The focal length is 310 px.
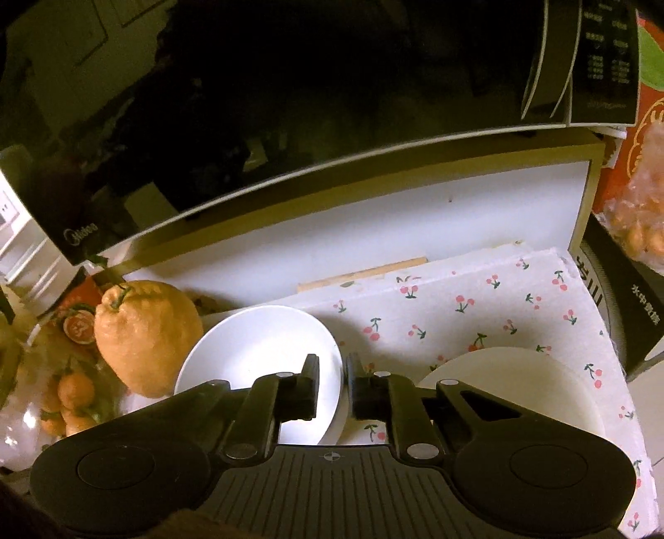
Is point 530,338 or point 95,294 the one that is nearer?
point 530,338

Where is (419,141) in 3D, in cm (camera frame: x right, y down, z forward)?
(4.3, -7.2, 13.7)

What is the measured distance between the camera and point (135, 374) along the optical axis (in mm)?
182

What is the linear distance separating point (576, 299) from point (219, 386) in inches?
9.08

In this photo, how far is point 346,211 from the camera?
224 mm

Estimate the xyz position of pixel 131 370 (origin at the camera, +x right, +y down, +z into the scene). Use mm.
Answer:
(-143, 60, 180)

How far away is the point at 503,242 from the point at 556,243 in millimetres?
74

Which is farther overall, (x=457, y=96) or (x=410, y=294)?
(x=410, y=294)

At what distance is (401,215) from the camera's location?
0.227 meters

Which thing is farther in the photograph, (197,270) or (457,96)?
(197,270)

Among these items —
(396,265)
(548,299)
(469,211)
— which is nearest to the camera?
(548,299)

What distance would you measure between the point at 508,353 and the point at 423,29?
6.23 inches

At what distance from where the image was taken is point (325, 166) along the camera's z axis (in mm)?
148

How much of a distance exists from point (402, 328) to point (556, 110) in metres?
0.175

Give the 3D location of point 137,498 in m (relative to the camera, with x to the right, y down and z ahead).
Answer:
(-0.034, 0.036, 0.035)

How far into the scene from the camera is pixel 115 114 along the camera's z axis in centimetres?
10.8

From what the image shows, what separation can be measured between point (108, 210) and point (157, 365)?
111 millimetres

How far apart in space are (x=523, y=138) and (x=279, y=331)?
0.741ft

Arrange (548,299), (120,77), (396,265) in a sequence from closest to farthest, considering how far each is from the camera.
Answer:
(120,77), (548,299), (396,265)

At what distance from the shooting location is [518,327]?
184 millimetres

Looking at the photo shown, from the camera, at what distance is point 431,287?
0.228 metres

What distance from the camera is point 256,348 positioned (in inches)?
7.21

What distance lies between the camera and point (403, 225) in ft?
0.768
